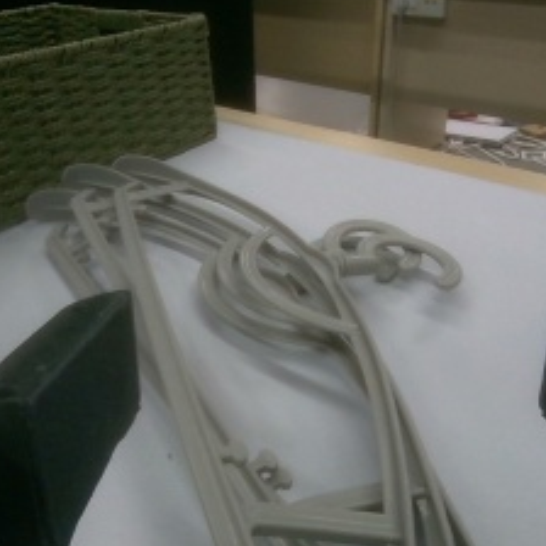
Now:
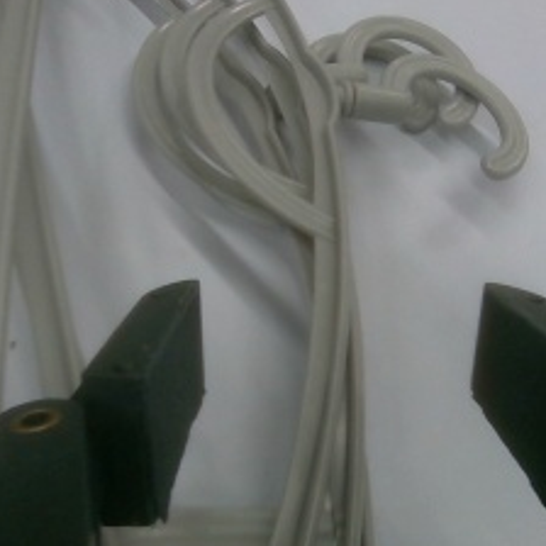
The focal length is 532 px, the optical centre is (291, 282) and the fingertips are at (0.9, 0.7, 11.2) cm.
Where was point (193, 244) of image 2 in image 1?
[268, 375]
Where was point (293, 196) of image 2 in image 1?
[328, 317]
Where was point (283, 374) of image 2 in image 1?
[354, 434]
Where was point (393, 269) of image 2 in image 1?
[402, 359]
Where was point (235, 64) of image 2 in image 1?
[263, 266]
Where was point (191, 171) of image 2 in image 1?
[252, 330]
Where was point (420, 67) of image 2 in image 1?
[377, 241]
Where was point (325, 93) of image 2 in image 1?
[327, 264]
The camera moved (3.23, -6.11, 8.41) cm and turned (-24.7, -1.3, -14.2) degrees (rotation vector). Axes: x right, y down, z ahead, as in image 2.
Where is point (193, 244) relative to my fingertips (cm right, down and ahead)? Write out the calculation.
Match in image 1: (268, 375)
Lens distortion: small
Corrected for the turn = (268, 375) rotated by (24.7, 1.3, 14.2) degrees = (286, 137)
Parallax in y = 137 - 244 = -107 px
Pixels from centre = 137 - 282 = -145 px
Depth = (focal length * move down - pixels from centre * move ahead) / parallax = (532 * (-6.11) - (-145) * 8.41) / (-107) = (-3250.52 - (-1219.45)) / (-107) = -2031.07 / (-107) = 19.0 cm
Right of the camera = (x - centre x) * depth / focal length = (193 - 291) * 19.0 / 532 = -3.5 cm
Down from the camera = (y - centre y) * depth / focal length = (244 - 282) * 19.0 / 532 = -1.4 cm
Offset = (right, down, depth) - fingertips = (-3.5, -1.4, 19.0) - (0.9, 0.7, 11.2) = (-4.4, -2.1, 7.8) cm
Between the fingers? no
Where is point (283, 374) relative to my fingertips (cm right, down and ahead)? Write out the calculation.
Match in image 1: (354, 434)
Lens distortion: small
Corrected for the turn = (354, 434) rotated by (24.7, 1.3, 14.2) degrees = (354, 214)
Parallax in y = 214 - 374 = -160 px
Pixels from centre = 214 - 282 = -68 px
Depth = (focal length * move down - pixels from centre * move ahead) / parallax = (532 * (-6.11) - (-68) * 8.41) / (-160) = (-3250.52 - (-571.88)) / (-160) = -2678.64 / (-160) = 16.7 cm
Right of the camera = (x - centre x) * depth / focal length = (283 - 291) * 16.7 / 532 = -0.3 cm
Down from the camera = (y - centre y) * depth / focal length = (374 - 282) * 16.7 / 532 = 2.9 cm
Offset = (right, down, depth) - fingertips = (-0.3, 2.9, 16.7) - (0.9, 0.7, 11.2) = (-1.2, 2.2, 5.5) cm
Between the fingers? no
